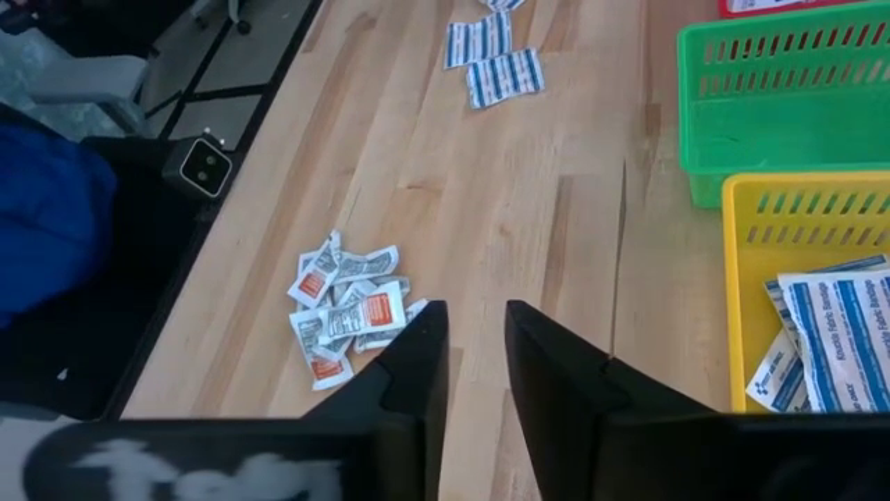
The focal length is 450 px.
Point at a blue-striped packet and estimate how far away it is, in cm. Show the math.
Location: (480, 41)
Edges: (446, 46), (510, 32)
Span in pixels = sqrt((510 - 446)^2 + (46 - 32)^2) = 66 px
True span: about 6.1 cm
Depth = focal length * true span / span in pixels = 450 * 6.1 / 66 = 41.6 cm
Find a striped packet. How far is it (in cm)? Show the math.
Location: (505, 77)
Edges: (469, 88), (540, 68)
Span in pixels = sqrt((540 - 469)^2 + (88 - 68)^2) = 74 px
True span: about 6.3 cm
Depth = focal length * true span / span in pixels = 450 * 6.3 / 74 = 38.3 cm
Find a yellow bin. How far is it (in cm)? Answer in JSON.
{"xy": [804, 220], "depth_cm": 23.3}
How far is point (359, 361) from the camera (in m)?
0.31
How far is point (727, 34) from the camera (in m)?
0.27
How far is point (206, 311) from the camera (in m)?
0.38
